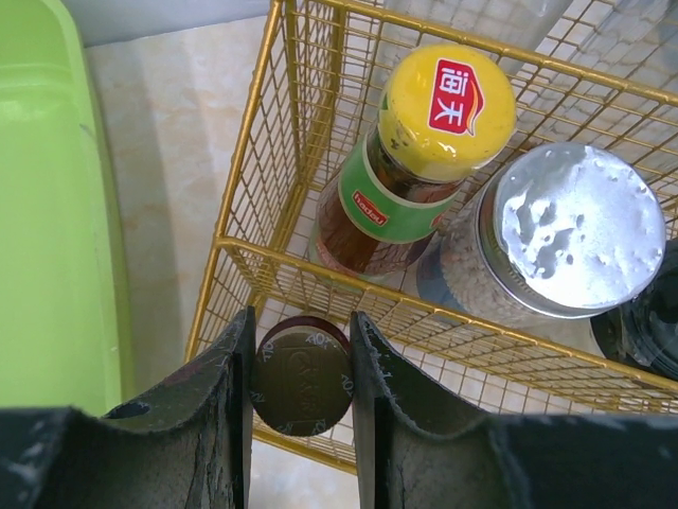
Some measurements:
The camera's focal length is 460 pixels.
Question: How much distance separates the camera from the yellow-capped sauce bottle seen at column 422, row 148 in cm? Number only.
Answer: 10.9

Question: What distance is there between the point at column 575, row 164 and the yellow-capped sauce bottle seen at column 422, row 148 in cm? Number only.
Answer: 7.3

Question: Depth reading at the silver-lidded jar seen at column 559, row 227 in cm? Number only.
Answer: 14.7

